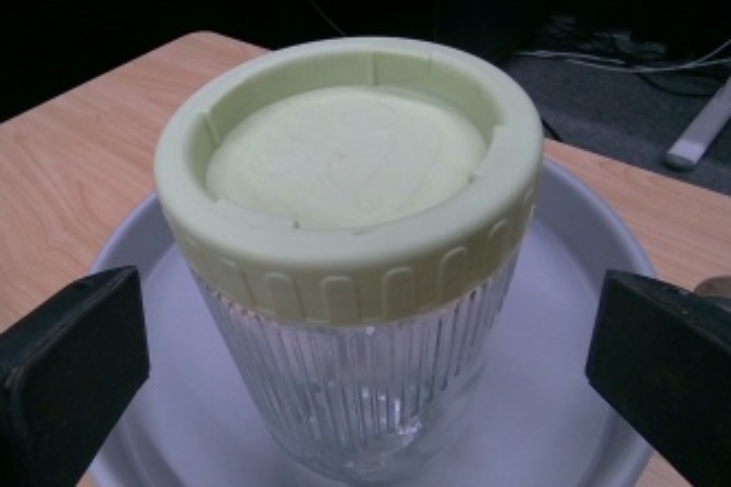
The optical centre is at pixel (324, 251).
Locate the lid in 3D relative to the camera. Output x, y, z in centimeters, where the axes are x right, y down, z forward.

0.6, -2.0, 10.4

